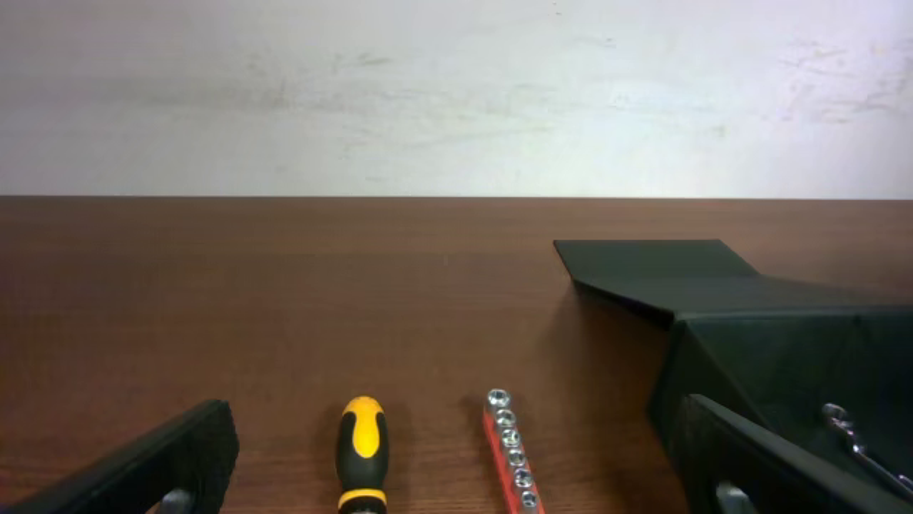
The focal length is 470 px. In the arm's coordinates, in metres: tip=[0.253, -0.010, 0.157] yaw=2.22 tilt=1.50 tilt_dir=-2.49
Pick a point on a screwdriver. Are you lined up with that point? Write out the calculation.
Screwdriver: at (363, 444)
Going straight down, the gripper lands: below the picture
Offset right in the picture ≈ -0.045 m
Offset up in the picture ≈ 0.101 m
Picture right, in the arm's axes = (cos(yaw), sin(yaw)) = (cos(2.22), sin(2.22)) = (-0.605, 0.797)
Picture up, in the arm's axes = (-sin(yaw), cos(yaw)) = (-0.797, -0.605)
Move = offset right × picture right + offset up × picture up = -0.045 × (-0.605, 0.797) + 0.101 × (-0.797, -0.605) = (-0.053, -0.097) m
Goal = tip + move = (0.253, -0.010) + (-0.053, -0.097) = (0.200, -0.107) m
Distance to move = √((-0.053)² + (-0.097)²) = 0.111 m
Lined up (within 0.02 m)? 0.111 ≥ 0.02, so no
